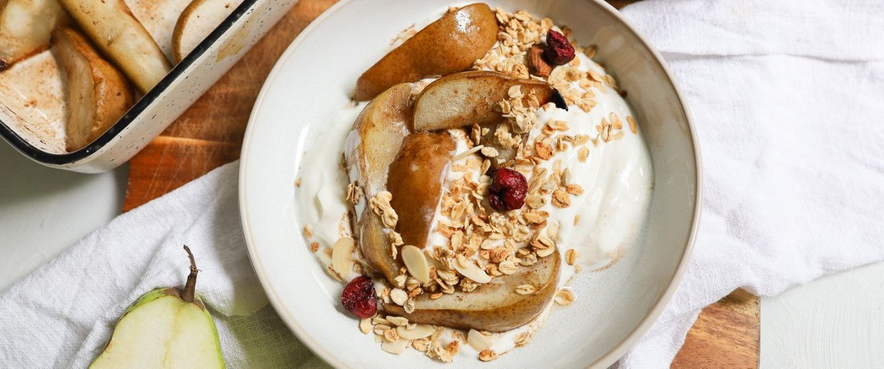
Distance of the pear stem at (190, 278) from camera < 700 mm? yes
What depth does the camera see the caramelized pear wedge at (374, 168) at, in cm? Roughly 32.7 cm.
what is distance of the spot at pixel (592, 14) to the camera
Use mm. Approximately 354 mm.
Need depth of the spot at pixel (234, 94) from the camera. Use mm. Around 387 mm.
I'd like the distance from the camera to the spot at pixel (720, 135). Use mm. Looks like 380 mm.
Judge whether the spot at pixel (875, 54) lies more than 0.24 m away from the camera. yes
